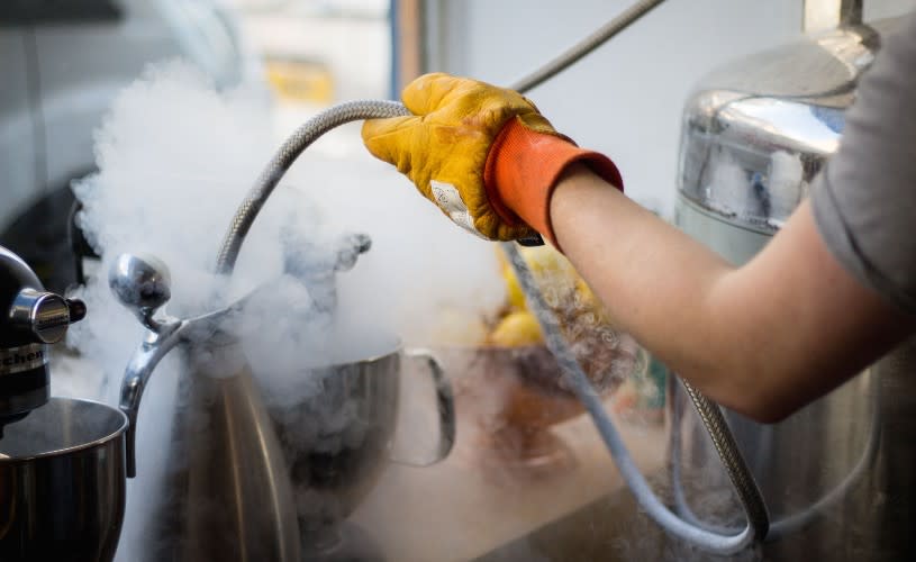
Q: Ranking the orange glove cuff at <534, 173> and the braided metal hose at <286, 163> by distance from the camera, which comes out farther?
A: braided metal hose
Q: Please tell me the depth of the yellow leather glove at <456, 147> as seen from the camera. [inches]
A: 43.8
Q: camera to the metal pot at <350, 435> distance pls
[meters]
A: 1.334
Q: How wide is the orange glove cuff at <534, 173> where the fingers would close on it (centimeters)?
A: 10.0
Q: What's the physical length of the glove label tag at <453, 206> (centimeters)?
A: 6.2
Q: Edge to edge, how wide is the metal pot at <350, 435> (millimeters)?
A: 211
